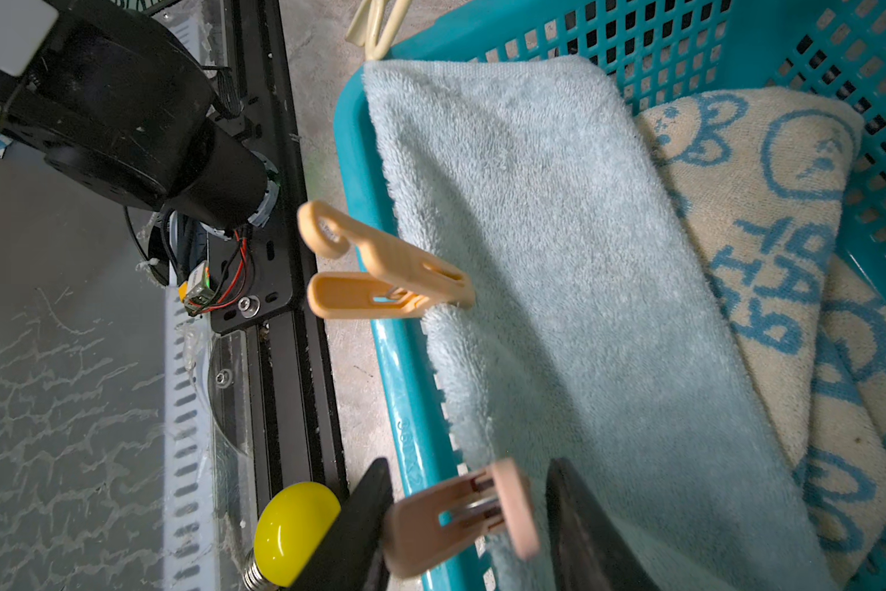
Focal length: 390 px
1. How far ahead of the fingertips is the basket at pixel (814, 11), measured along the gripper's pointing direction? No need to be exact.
7 inches
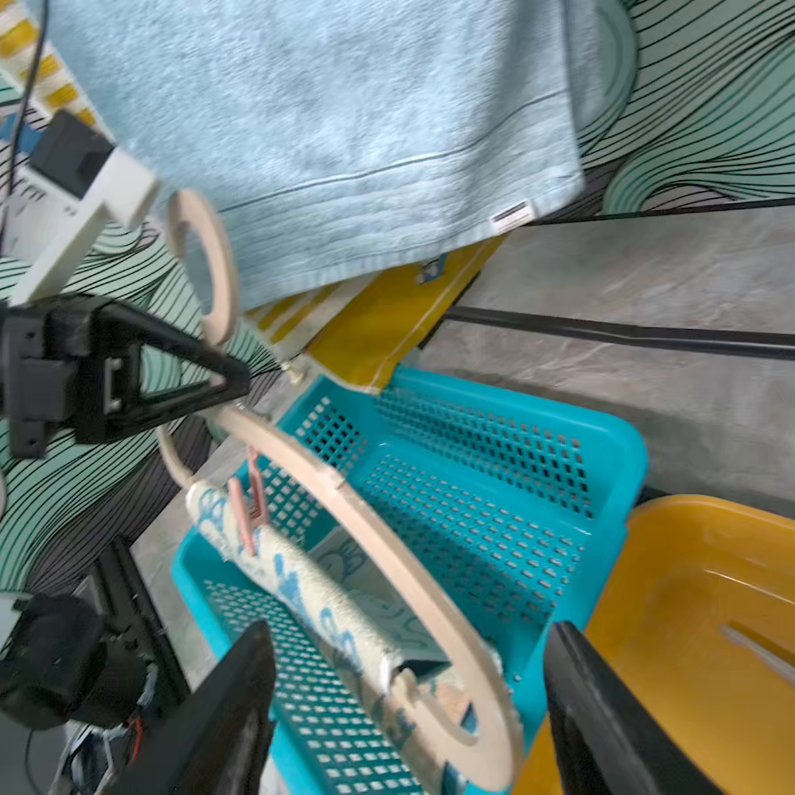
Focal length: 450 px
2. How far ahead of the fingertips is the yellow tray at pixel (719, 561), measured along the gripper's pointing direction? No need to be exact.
6 inches
